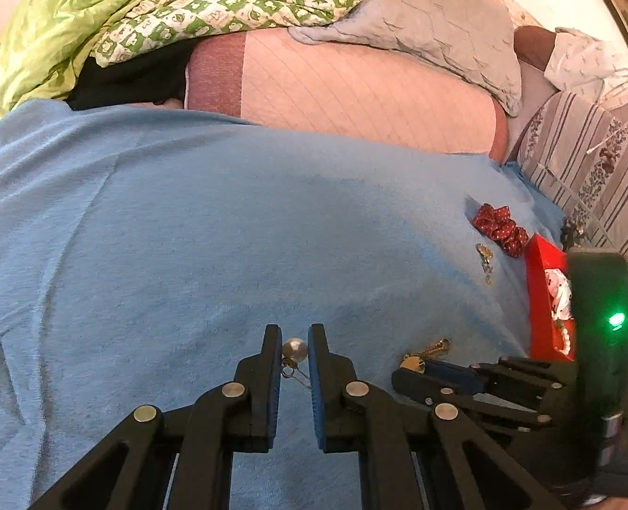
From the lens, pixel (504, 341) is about 23 cm away.
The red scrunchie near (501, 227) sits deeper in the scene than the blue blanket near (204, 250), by 12 cm.
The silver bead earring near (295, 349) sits 12 cm from the camera.
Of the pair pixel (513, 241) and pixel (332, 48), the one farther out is pixel (332, 48).
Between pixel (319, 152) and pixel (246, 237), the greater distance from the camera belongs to pixel (319, 152).
